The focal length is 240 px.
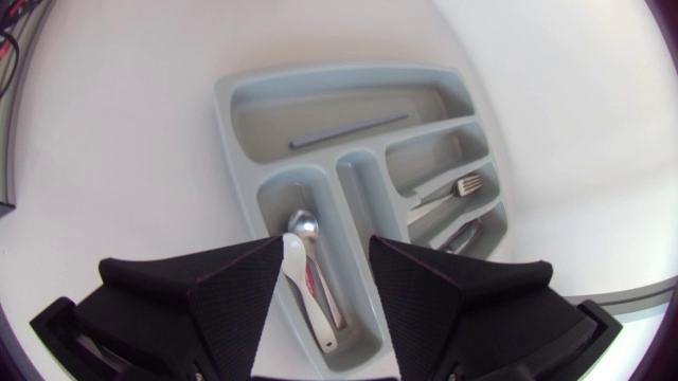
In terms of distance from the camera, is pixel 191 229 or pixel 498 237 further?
pixel 498 237

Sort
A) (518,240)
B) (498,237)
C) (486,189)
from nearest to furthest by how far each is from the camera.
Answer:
1. (498,237)
2. (486,189)
3. (518,240)

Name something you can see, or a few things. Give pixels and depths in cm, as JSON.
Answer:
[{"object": "thin blue-grey stick", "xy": [350, 129], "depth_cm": 25.7}]

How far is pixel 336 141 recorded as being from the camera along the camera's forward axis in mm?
245

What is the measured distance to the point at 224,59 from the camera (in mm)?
207

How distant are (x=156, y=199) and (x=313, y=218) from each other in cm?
13.5

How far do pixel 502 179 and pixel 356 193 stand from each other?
433 mm

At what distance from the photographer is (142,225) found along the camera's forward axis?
147 mm

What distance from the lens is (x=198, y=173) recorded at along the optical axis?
17.8 centimetres

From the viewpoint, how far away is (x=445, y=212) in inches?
11.76

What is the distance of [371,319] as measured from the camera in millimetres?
187

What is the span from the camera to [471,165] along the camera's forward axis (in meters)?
0.290

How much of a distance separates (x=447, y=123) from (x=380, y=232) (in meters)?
0.160

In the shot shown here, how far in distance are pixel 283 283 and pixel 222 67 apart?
206mm

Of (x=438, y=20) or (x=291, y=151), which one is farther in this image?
(x=438, y=20)

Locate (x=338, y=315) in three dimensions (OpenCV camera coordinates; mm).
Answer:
(9, 131, 202)

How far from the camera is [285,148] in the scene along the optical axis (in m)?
0.217

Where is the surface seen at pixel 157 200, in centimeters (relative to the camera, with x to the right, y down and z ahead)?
(-13.8, 1.8, 15.7)
